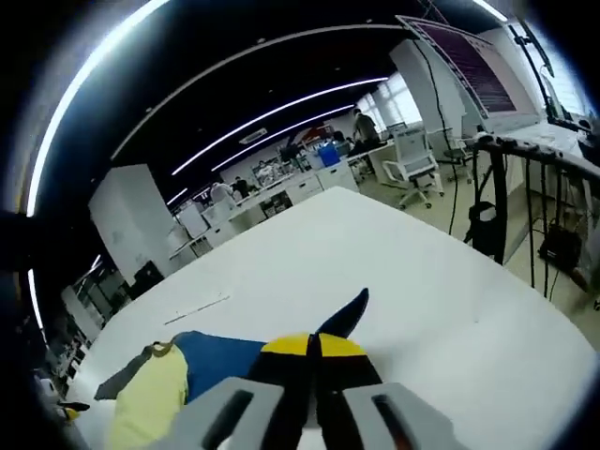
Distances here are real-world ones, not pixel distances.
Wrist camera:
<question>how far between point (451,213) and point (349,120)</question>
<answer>about 4.96 m</answer>
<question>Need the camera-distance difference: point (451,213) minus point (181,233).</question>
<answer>about -0.66 m</answer>
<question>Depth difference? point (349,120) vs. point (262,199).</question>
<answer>about 2.78 m</answer>
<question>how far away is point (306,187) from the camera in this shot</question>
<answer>about 2.21 m</answer>
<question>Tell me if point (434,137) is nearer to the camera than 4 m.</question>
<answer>yes</answer>
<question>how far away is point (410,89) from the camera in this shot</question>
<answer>about 2.68 m</answer>
